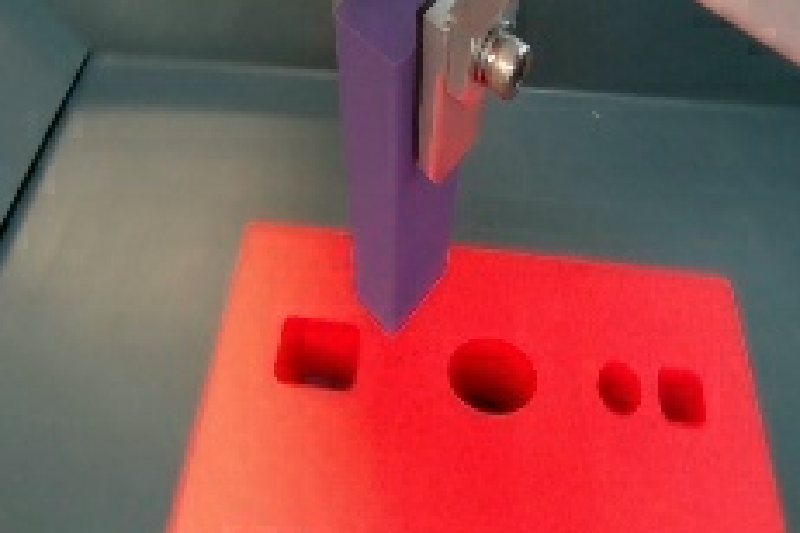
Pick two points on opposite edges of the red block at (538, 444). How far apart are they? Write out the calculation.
Actual size ~ 22.8 cm
Edge pixels: (192, 444), (763, 444)
Size in the image = 763 - 192 = 571 px
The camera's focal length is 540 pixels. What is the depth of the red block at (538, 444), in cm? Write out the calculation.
Depth = focal length * actual size / size in the image = 540 * 22.8 / 571 = 21.6 cm
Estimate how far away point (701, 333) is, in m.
0.23
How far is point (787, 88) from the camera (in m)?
0.34
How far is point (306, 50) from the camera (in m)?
0.38
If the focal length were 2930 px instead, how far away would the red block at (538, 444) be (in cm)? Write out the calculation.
Depth = focal length * actual size / size in the image = 2930 * 22.8 / 571 = 117.0 cm
